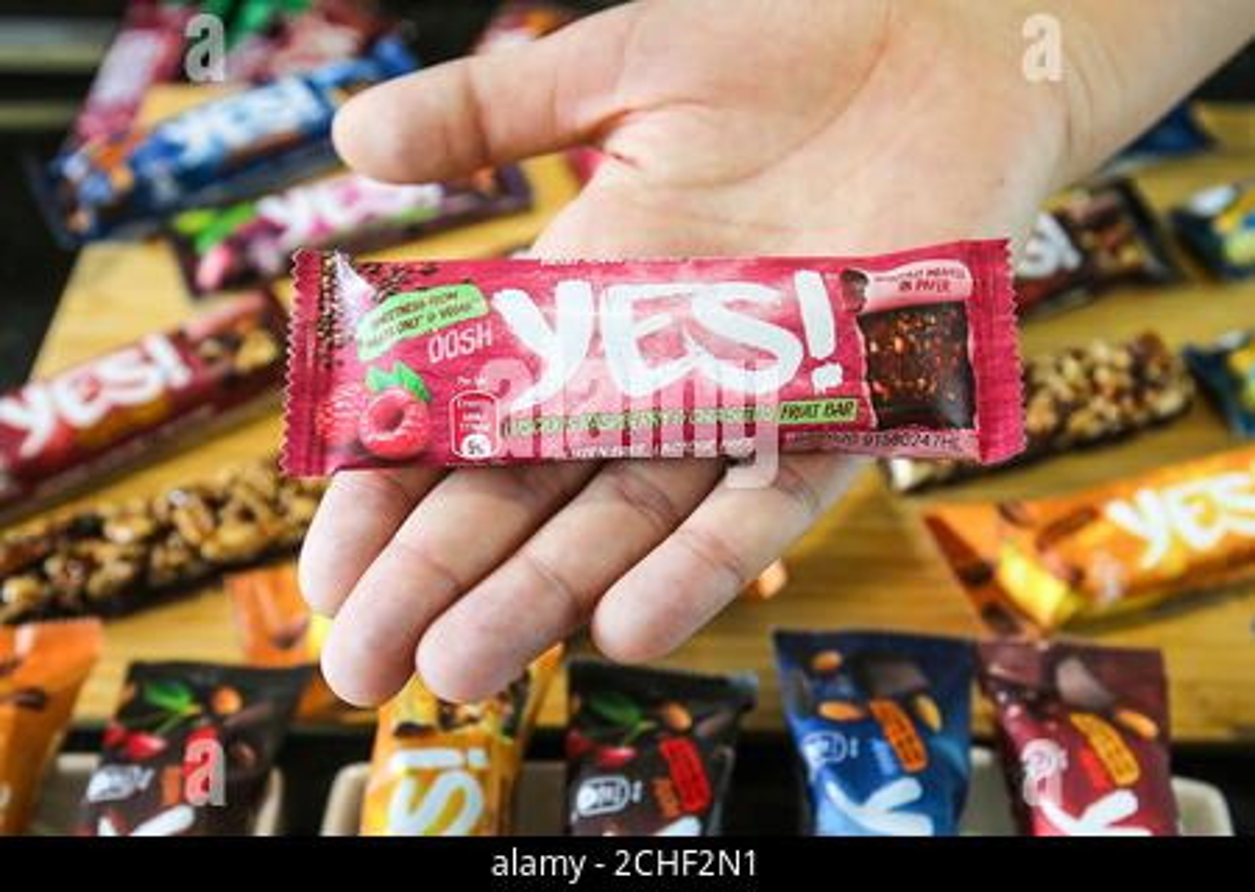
(1) Given the blue snack bar wrapper near [213, 149] and the orange snack bar wrapper near [453, 759], return the one closer to the camera. Return JSON.
Solution: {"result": "orange snack bar wrapper"}
(2) How broad is the dark snack bar wrapper near [648, 358]? (Unit: centimetres) Return JSON.
Solution: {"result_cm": 4.0}
(3) What's the minimum gripper opening that fits around the orange snack bar wrapper near [453, 759]? (Unit: centimetres) Return JSON.
Solution: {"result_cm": 3.9}
(4) What would a ruler say the dark snack bar wrapper near [648, 358] is, lengthwise? (Unit: centimetres) Return JSON.
Solution: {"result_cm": 15.4}
(5) Camera distance of the dark snack bar wrapper near [648, 358]? (Unit: centimetres) Return JSON.
Solution: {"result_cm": 42.2}
(6) Between the orange snack bar wrapper near [453, 759] and the blue snack bar wrapper near [213, 149], what's the distance? (Unit: centimetres) Return JSON.
Solution: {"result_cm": 24.1}
